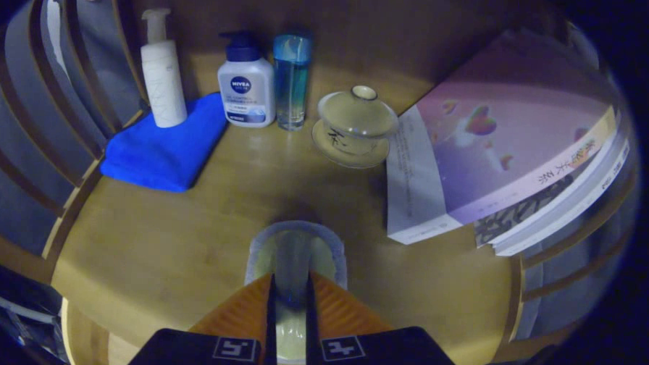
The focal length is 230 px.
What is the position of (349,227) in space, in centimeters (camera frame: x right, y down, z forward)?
(2.3, 4.6, 20.6)

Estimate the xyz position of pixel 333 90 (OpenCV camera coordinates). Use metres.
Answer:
(0.013, -0.120, 0.248)

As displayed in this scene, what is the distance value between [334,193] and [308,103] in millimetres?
132

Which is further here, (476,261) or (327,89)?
(327,89)

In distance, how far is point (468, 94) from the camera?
0.17 metres

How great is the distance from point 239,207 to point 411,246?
0.543 feet

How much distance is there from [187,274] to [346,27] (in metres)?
0.30

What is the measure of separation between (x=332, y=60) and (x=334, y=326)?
0.26 m

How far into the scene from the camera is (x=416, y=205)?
184 millimetres

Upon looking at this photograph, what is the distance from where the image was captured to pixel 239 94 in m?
0.22

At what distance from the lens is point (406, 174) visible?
0.695 feet

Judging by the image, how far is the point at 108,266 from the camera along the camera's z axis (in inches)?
5.23

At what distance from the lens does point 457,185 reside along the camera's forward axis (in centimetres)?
15.3

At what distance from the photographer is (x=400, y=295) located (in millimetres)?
170

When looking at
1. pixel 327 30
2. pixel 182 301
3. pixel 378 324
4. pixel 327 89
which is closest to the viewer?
pixel 378 324

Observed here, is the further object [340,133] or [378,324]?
[340,133]

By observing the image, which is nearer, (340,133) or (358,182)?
(340,133)

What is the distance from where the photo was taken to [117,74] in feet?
0.58

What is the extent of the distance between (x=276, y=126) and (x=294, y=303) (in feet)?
0.74

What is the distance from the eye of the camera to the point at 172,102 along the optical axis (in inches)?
8.53

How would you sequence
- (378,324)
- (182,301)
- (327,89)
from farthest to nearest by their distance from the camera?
(327,89), (182,301), (378,324)

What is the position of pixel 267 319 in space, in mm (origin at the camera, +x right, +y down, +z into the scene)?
(-23, 70, 85)

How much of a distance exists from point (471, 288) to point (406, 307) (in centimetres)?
8.1
